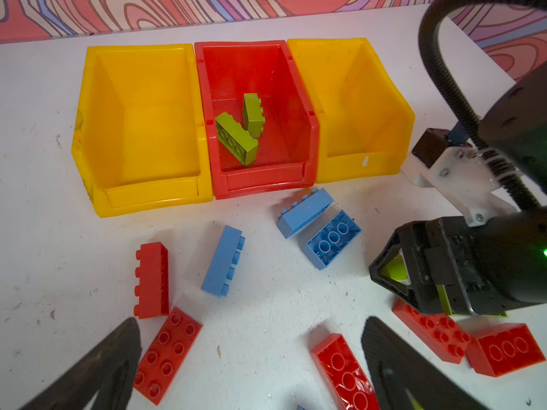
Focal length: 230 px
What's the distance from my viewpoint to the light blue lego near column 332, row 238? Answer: Around 26.5 cm
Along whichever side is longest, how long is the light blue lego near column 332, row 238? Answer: Around 6.9 cm
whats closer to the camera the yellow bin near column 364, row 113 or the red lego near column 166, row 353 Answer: The red lego
